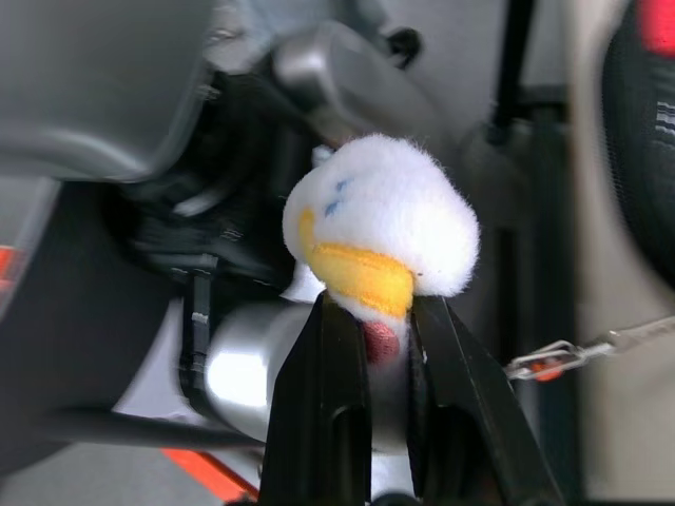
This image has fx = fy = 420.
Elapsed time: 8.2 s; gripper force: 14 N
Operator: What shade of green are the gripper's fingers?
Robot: They're black, not green.
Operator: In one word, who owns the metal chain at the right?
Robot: Unknown
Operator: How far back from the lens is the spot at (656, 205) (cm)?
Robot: 13.5 cm
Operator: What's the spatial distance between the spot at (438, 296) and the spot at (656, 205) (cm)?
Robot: 10.5 cm
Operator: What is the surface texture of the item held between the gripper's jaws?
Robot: It has a soft, fuzzy surface like plush fabric.
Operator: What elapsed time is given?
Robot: The elapsed time given is 8.2 s.
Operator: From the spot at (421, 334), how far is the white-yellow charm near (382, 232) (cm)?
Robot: 1.9 cm
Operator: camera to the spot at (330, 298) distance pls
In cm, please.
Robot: 7.8 cm
